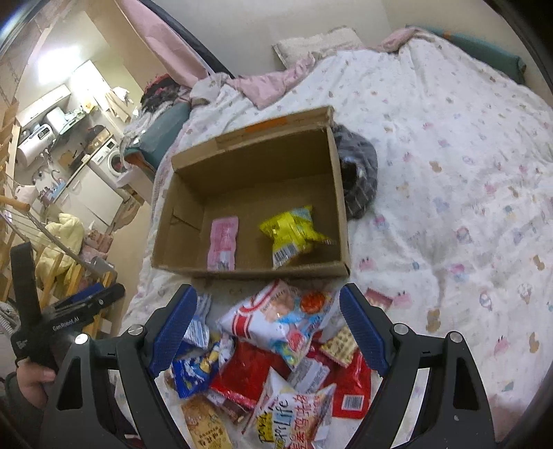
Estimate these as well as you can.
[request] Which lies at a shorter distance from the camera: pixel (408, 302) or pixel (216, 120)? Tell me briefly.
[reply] It looks like pixel (408, 302) is nearer.
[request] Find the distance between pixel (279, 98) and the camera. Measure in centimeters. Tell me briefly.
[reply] 73.8 cm.
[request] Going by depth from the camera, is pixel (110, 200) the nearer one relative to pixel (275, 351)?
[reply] Nope.
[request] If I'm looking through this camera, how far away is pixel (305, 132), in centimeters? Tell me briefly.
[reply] The depth is 26.2 cm.
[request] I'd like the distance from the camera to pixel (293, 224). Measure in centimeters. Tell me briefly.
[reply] Approximately 26.6 cm.
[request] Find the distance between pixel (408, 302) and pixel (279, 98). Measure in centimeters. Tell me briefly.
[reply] roughly 82.5 cm
